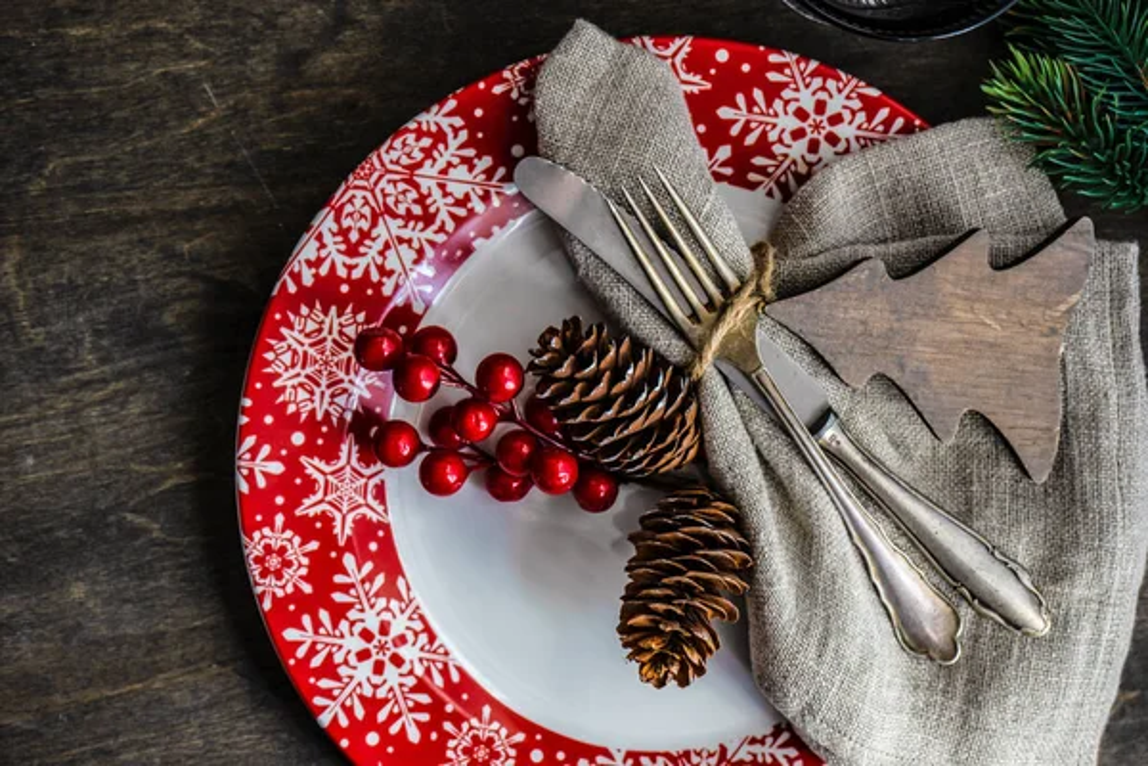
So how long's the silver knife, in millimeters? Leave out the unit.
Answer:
227
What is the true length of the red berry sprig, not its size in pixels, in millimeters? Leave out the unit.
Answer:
96
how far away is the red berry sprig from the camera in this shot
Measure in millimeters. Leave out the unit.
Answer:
450
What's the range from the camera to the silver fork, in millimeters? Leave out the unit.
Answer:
463
